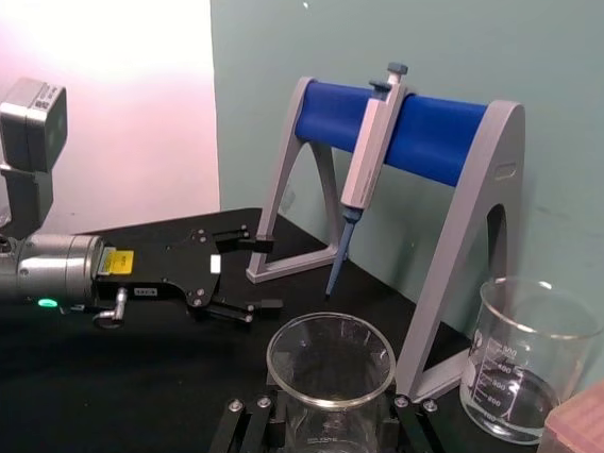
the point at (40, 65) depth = 0.85 metres
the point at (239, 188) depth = 1.01 metres
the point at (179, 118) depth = 1.02 metres
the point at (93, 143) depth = 0.95 metres
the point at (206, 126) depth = 1.06 metres
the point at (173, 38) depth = 0.95 metres
